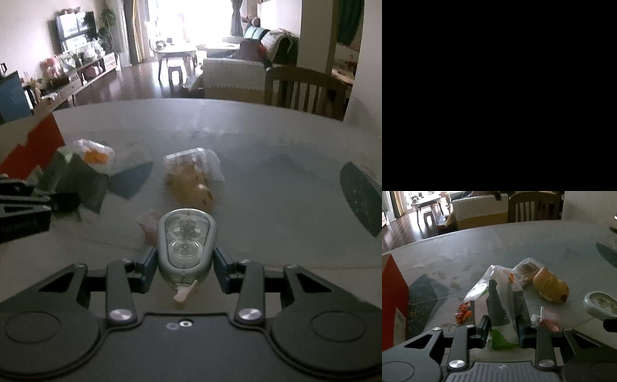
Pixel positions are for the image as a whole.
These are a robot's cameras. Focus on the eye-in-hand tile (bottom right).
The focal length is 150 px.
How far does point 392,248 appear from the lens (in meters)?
2.10

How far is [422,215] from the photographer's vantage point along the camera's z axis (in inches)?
119.12

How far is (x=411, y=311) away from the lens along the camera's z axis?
10.87 inches

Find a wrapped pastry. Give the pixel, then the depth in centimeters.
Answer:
[527, 271], 31.2 centimeters

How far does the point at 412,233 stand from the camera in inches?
96.49

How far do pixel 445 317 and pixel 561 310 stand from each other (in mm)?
216

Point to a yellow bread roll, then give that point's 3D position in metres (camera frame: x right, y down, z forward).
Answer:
[551,287], at (0.093, 0.002, 0.261)

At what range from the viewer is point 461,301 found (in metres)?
0.29

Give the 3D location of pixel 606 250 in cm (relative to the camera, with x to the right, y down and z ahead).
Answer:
(36.7, -12.1, 42.0)

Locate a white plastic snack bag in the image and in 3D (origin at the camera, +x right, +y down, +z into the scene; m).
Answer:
(499, 293), at (0.000, 0.006, 0.135)

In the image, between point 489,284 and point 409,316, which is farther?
point 409,316

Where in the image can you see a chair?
(534,205)

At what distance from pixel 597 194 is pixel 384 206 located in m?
4.59

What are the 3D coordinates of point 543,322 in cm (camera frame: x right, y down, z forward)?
(7.0, 5.8, 23.1)

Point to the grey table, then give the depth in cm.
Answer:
(524, 244), 43.8 cm

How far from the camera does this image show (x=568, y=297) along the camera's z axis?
28.9 cm

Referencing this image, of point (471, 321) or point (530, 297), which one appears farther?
point (530, 297)

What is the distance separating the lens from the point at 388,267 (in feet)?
0.74

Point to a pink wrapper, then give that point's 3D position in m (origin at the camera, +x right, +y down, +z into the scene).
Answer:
(546, 319), at (0.073, 0.053, 0.226)

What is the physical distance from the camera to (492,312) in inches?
5.13

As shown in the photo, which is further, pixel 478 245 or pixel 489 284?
pixel 478 245

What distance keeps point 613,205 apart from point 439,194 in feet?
11.80

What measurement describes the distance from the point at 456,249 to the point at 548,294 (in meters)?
0.30
